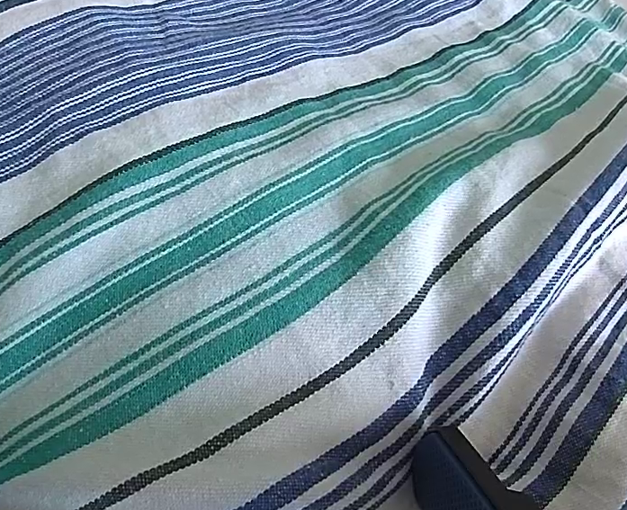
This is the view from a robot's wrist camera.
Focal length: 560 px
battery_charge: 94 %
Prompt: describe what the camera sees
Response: A slightly rumpled woven cloth with white, green, blue and black stripes fills the view, with a dark object poking in at the bottom edge.

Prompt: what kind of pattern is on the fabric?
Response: Stripes

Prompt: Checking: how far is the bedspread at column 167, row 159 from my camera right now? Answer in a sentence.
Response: Along the camera's viewing axis, the bedspread at column 167, row 159 is 0.120 m out.

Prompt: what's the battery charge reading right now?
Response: The battery charge is at 94%.

